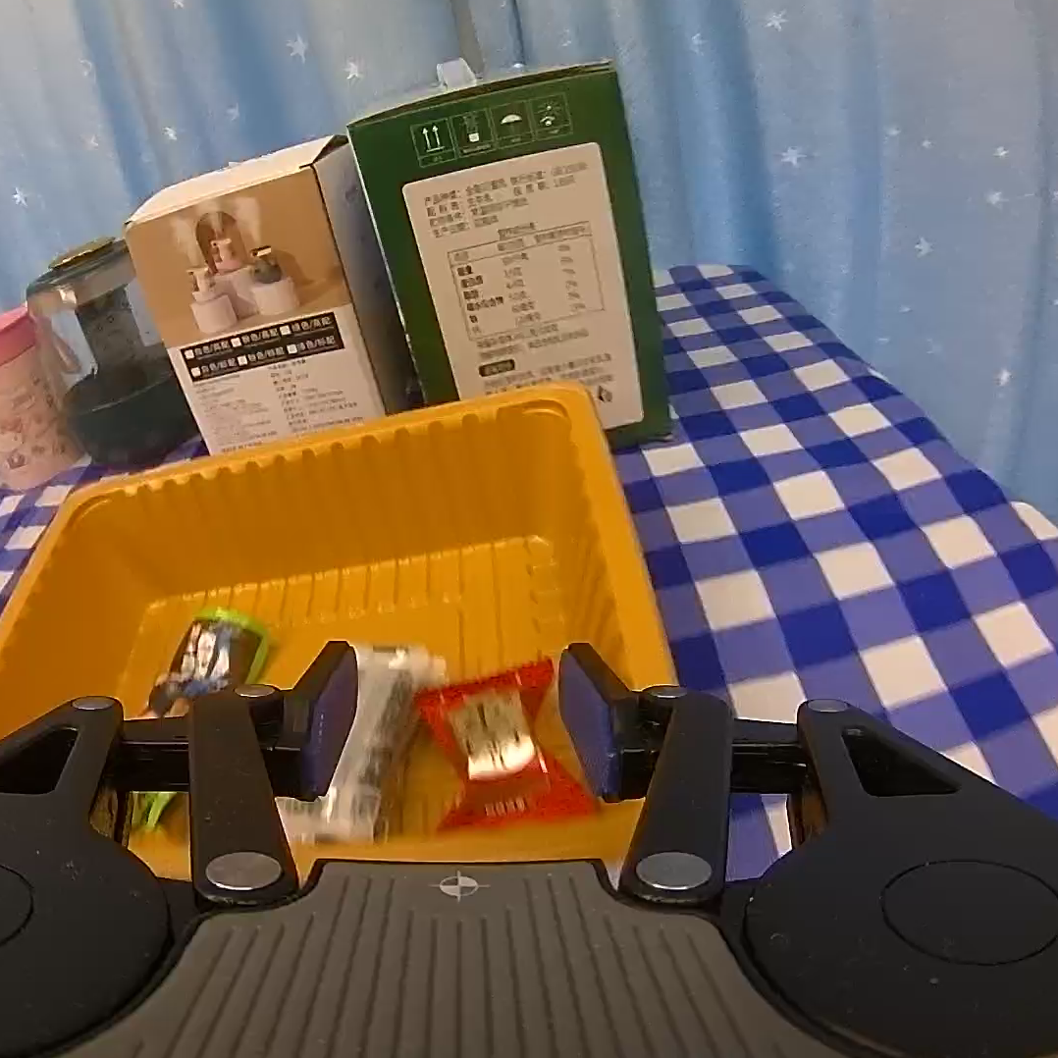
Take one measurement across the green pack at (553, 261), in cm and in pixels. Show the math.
Physical size ≈ 12.5 cm
Opposite edges: (395, 293), (646, 243)
Size in the image = √((646 − 395)² + (293 − 243)²) = 256 px
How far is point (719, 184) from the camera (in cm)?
60.2
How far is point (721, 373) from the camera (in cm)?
44.4
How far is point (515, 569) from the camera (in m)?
0.333
